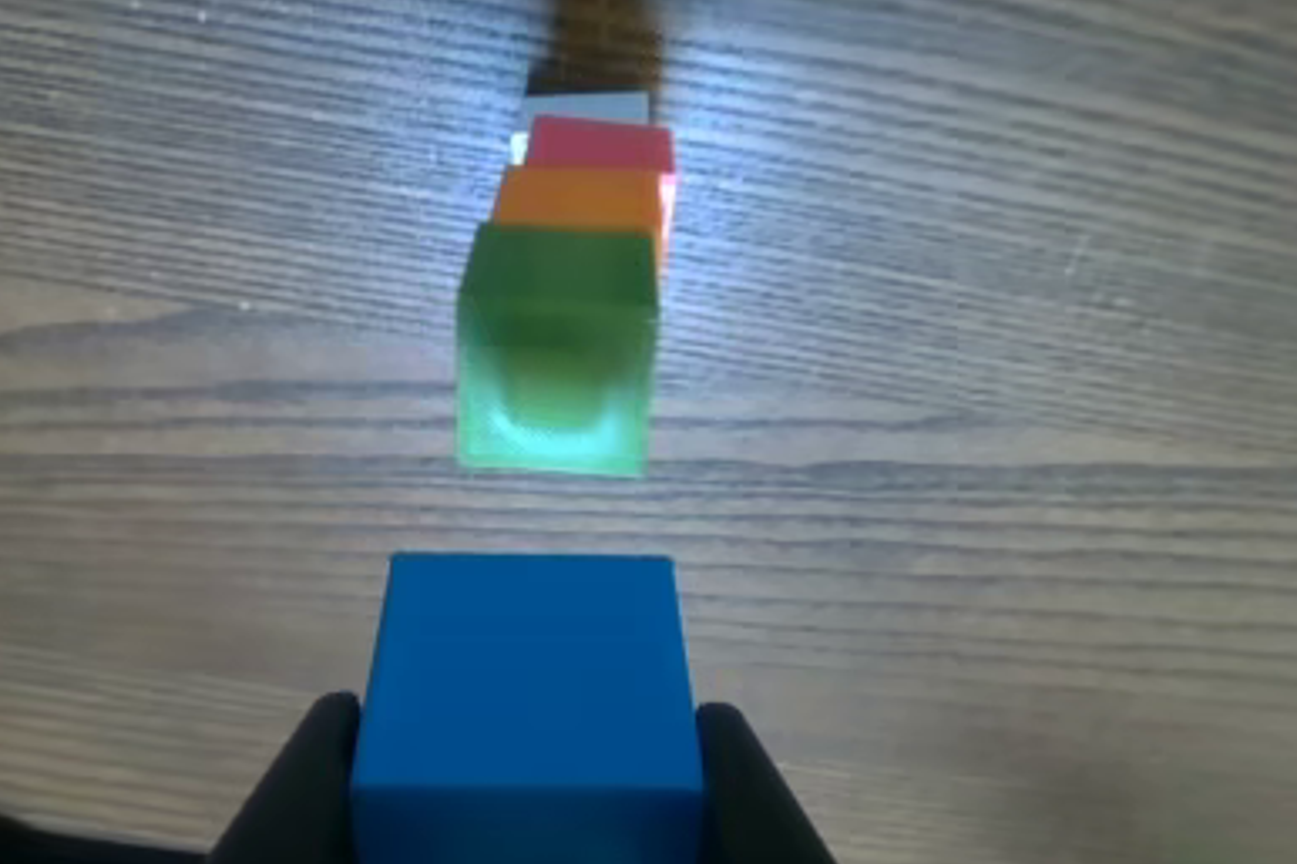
Q1. distance from the blue cube seen at x=522, y=788 to the green cube seen at x=552, y=317, in inches? Number only.
A1. 3.0

Q2. Distance of the green cube seen at x=552, y=317 from the lens, in inches? Number only.
A2. 5.6

Q3. 0.6 inches: is the green cube seen at x=552, y=317 wider than that?
A3. Yes

